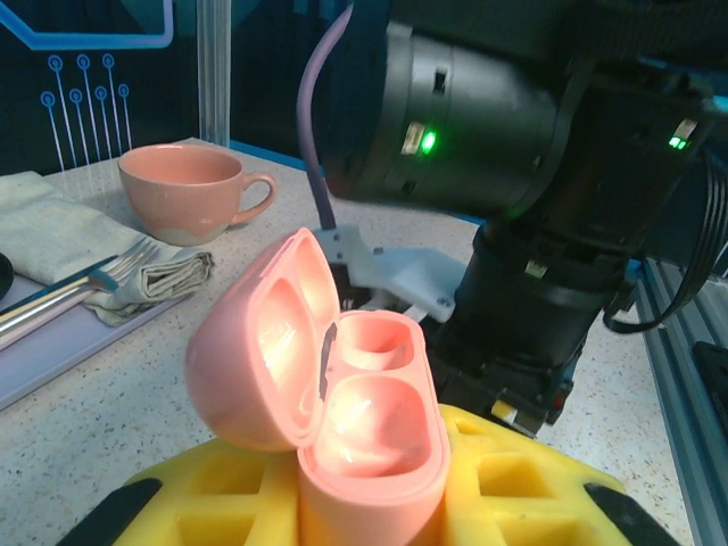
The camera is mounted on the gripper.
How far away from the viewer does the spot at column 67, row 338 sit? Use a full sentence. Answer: The z-distance from the camera to the spot at column 67, row 338 is 0.315 m.
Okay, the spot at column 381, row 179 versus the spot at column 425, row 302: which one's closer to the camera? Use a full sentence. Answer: Depth-wise, of the spot at column 381, row 179 and the spot at column 425, row 302, the nearer is the spot at column 381, row 179.
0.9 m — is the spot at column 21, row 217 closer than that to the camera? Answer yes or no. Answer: Yes
